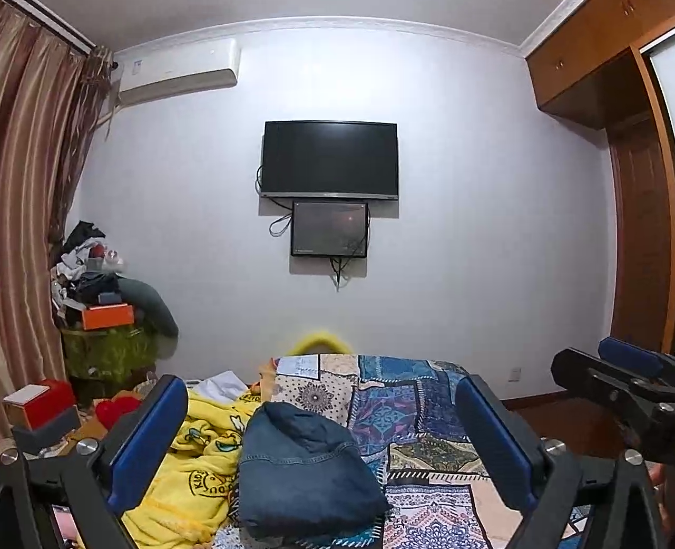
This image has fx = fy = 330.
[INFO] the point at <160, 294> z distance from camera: 1.71 m
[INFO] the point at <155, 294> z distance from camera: 1.55 m
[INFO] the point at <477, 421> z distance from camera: 0.10 m
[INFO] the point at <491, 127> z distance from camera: 1.73 m
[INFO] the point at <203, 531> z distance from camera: 0.37 m
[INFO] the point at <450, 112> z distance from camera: 1.72 m
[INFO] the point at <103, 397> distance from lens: 1.29 m
